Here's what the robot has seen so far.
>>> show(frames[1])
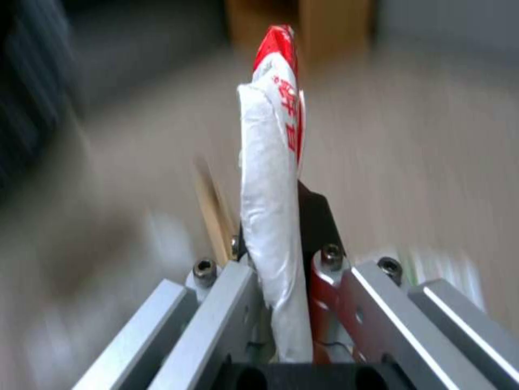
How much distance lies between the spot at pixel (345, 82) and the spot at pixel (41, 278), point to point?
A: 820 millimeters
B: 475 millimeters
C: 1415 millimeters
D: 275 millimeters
A: 820 millimeters

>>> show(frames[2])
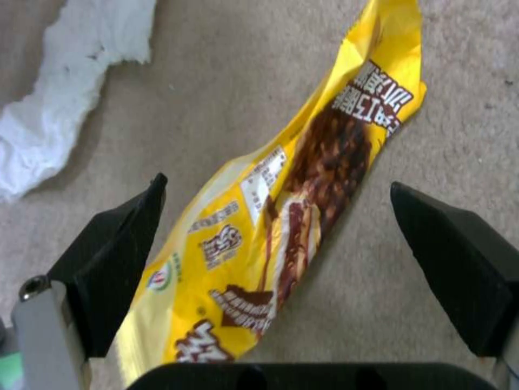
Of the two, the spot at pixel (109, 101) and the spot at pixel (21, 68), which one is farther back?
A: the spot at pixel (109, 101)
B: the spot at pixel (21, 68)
B: the spot at pixel (21, 68)

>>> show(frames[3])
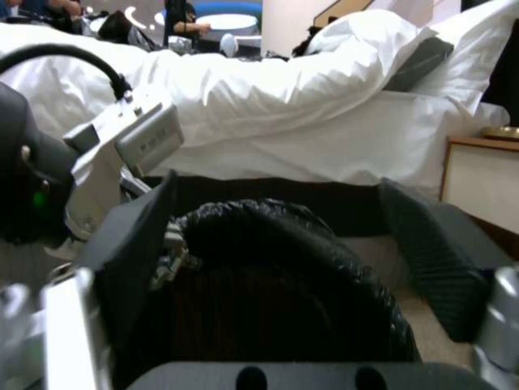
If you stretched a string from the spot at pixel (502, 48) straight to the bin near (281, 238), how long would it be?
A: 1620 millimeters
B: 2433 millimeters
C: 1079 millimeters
C: 1079 millimeters

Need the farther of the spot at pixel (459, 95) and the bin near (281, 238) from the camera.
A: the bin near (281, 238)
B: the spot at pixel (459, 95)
B: the spot at pixel (459, 95)

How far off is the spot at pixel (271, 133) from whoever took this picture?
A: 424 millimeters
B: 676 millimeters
B: 676 millimeters

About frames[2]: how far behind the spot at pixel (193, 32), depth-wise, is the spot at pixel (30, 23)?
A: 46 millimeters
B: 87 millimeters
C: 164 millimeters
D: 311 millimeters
A: 46 millimeters

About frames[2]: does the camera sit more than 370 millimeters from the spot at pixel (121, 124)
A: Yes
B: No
B: No

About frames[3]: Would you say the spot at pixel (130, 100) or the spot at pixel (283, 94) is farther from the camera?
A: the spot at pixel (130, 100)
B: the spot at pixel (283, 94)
B: the spot at pixel (283, 94)

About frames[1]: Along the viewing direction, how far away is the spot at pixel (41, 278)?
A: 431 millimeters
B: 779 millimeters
A: 431 millimeters

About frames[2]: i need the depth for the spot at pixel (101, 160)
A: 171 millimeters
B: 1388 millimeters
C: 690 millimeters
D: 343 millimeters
A: 171 millimeters

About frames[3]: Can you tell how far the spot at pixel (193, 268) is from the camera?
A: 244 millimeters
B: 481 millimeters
A: 244 millimeters

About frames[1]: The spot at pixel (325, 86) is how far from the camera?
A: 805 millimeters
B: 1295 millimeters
A: 805 millimeters

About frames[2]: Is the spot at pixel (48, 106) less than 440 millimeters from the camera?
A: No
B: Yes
B: Yes

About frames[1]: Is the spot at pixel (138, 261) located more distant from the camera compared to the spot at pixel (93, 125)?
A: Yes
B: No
B: No

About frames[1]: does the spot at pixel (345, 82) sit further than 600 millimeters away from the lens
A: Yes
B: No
A: Yes

